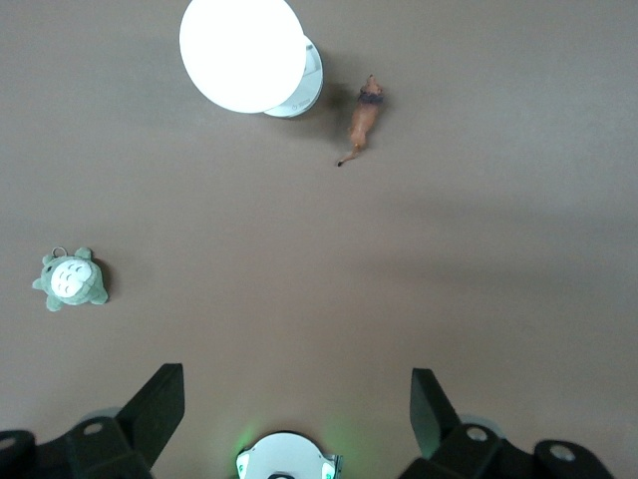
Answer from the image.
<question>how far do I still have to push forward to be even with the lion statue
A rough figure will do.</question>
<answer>15 inches.</answer>
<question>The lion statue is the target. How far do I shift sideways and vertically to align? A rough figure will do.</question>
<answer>Right 3 inches and up 8 inches.</answer>
